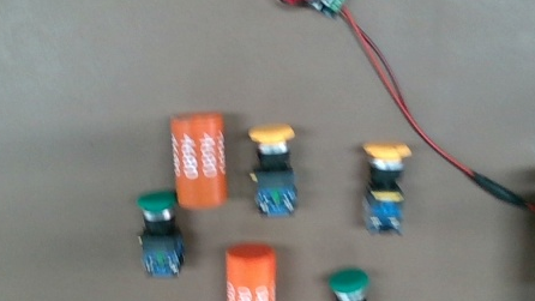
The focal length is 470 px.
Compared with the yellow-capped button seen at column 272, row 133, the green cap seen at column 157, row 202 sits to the left in the photo.
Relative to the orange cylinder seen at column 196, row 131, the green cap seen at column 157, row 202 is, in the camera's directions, 4.0 centimetres to the left, 6.1 centimetres down and 3.2 centimetres forward.
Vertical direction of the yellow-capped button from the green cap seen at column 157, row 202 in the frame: up
